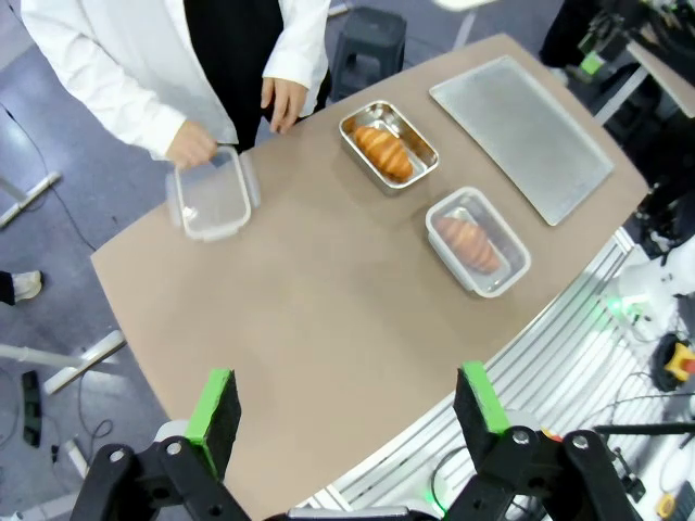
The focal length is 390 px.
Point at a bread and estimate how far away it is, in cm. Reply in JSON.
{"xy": [380, 145], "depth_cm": 72.1}
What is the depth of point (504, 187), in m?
0.768
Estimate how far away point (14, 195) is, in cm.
148.1
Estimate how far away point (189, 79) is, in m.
0.614
